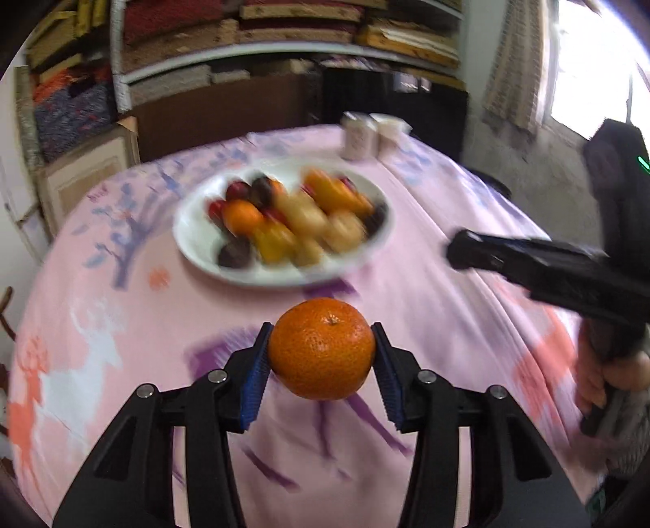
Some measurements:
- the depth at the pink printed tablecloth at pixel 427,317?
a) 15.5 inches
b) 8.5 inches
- b) 8.5 inches
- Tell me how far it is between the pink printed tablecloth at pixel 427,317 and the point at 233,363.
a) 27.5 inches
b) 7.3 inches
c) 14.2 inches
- b) 7.3 inches
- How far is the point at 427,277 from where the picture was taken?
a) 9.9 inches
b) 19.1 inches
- a) 9.9 inches
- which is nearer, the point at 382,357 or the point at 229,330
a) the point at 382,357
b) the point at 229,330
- a) the point at 382,357
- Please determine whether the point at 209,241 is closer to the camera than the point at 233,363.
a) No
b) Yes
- a) No
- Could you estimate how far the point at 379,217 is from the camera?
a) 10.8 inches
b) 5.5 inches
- a) 10.8 inches
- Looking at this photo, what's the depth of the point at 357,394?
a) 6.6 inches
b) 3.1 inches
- a) 6.6 inches
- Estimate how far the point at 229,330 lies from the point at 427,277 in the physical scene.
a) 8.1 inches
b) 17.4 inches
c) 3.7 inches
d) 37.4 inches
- a) 8.1 inches
